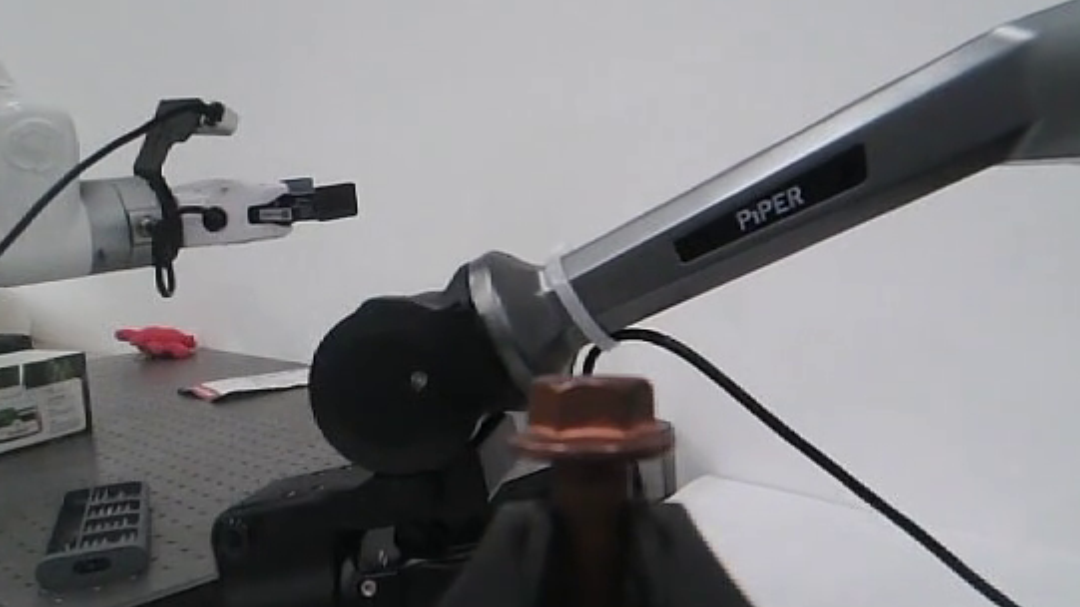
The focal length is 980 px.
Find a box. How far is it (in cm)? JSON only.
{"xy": [12, 400], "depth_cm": 104.8}
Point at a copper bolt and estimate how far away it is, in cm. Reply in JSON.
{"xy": [593, 424], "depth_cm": 11.0}
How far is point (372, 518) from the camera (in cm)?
39.1
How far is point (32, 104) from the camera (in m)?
0.715
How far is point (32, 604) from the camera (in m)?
0.642
